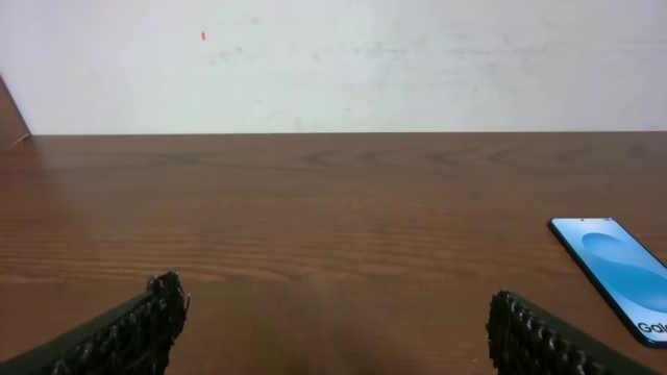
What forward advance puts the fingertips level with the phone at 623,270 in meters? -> 0.181 metres
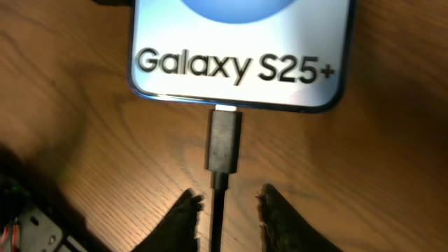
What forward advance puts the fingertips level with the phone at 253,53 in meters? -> 0.005 metres
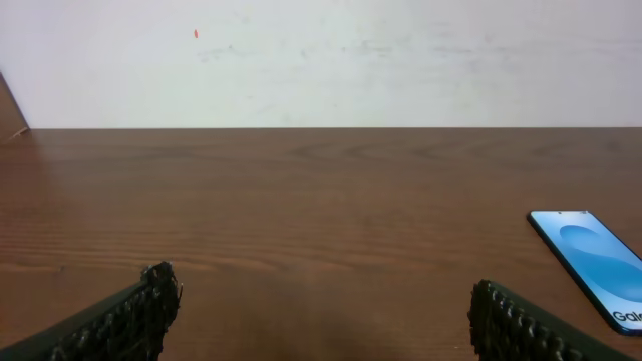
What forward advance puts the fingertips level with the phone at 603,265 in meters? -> 0.176 metres
